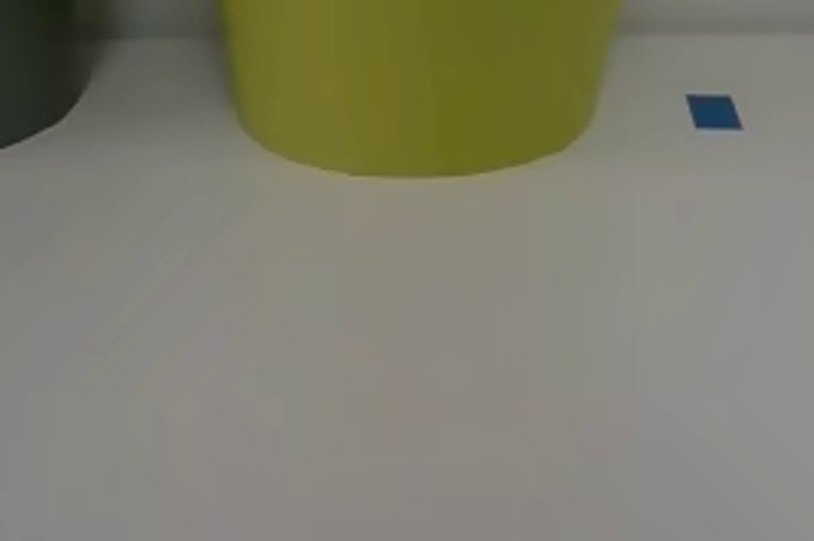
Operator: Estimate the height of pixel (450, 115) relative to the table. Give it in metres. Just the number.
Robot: 0.025
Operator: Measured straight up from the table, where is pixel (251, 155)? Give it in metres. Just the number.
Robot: 0.000
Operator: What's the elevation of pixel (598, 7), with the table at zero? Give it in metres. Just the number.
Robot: 0.056
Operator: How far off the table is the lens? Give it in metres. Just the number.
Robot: 0.203
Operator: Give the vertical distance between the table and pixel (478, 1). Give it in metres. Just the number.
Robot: 0.069
